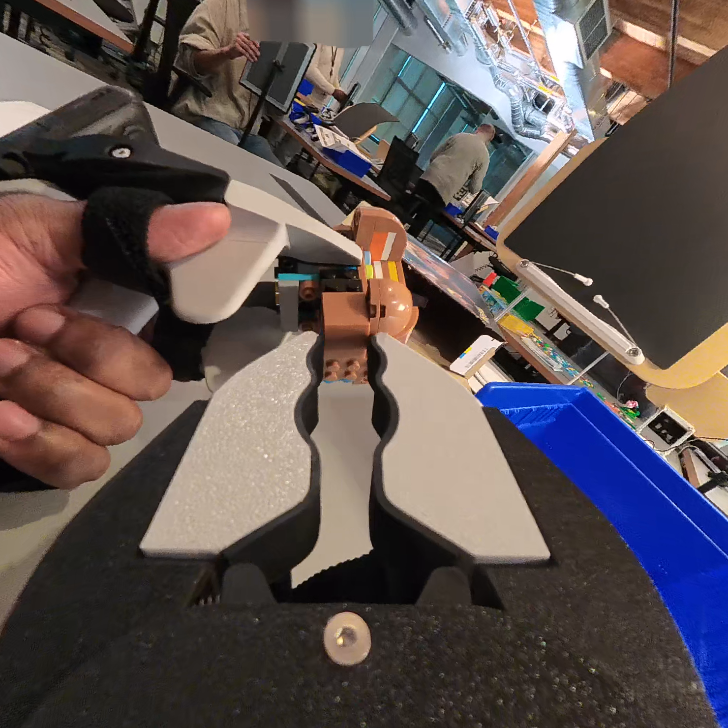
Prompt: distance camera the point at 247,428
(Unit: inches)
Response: 3.4

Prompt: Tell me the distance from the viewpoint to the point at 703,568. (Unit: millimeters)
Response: 400

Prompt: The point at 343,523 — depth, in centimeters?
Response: 24.2

